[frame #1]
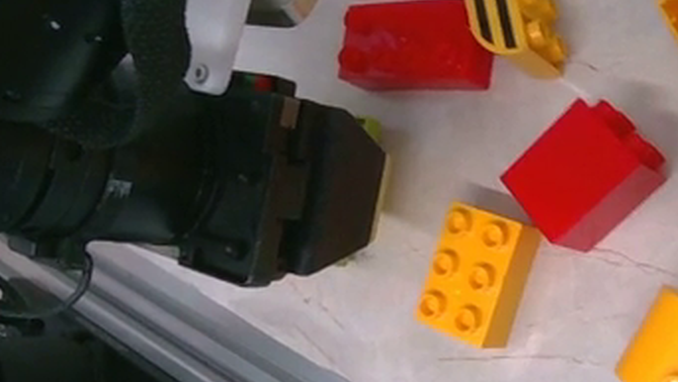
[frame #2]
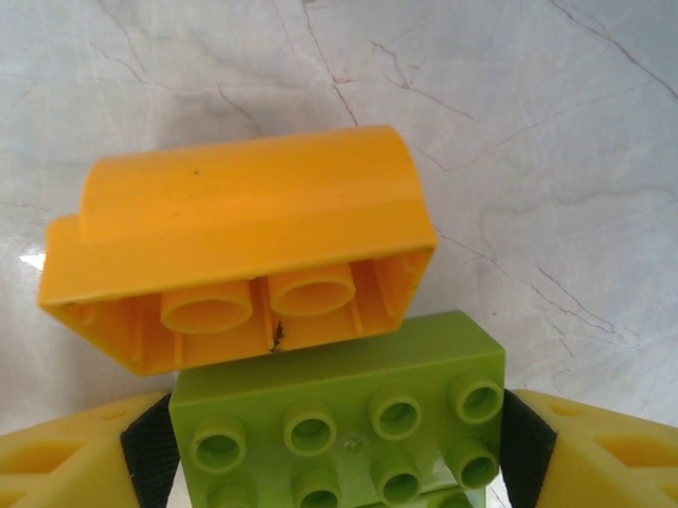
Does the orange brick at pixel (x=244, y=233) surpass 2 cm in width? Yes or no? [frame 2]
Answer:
Yes
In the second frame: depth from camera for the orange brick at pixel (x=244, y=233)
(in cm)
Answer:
5.2 cm
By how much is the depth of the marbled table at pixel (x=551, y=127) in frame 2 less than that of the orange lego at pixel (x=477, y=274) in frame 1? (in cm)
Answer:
19.3 cm
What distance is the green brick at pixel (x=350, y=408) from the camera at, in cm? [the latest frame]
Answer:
7.9 cm
